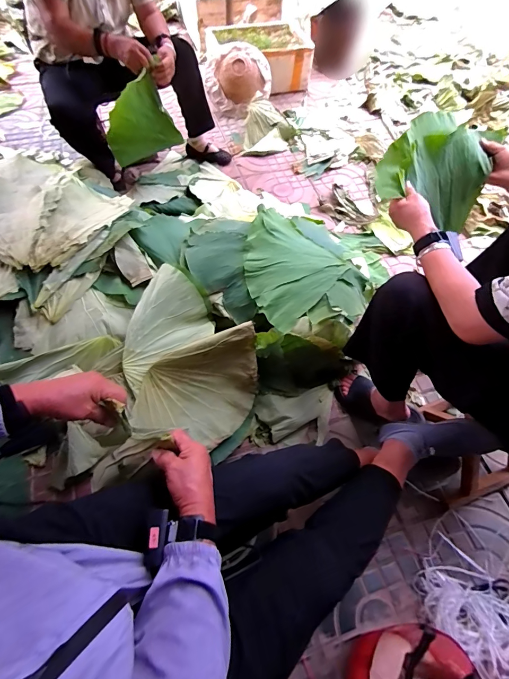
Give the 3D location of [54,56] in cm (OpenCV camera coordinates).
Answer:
(-74.2, -104.8, 122.9)

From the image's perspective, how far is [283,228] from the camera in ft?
3.406

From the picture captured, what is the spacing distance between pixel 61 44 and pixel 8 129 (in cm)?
82.7

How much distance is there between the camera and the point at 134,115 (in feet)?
3.992

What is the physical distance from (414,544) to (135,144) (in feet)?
5.216

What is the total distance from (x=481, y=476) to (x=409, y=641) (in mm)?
471

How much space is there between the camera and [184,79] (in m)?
1.391

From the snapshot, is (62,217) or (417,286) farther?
(62,217)

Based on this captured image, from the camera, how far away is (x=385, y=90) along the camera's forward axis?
1950mm

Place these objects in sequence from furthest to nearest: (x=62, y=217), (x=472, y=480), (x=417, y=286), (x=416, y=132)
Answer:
1. (x=62, y=217)
2. (x=472, y=480)
3. (x=416, y=132)
4. (x=417, y=286)

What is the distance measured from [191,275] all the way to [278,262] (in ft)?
0.836

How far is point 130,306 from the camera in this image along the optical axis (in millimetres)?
959

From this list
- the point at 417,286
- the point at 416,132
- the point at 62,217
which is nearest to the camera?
the point at 417,286

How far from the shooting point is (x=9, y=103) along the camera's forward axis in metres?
1.830

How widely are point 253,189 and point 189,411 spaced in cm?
109.1

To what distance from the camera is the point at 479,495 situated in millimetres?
892

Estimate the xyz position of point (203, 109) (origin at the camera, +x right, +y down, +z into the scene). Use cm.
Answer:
(-22.7, -102.0, 147.2)

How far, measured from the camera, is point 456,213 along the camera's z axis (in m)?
0.828

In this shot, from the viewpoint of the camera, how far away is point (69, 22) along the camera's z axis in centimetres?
112.3

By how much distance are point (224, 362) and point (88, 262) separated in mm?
484

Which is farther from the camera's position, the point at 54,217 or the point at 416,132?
the point at 54,217

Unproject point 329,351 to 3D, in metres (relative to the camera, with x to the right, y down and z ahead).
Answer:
(0.214, 0.034, 0.947)
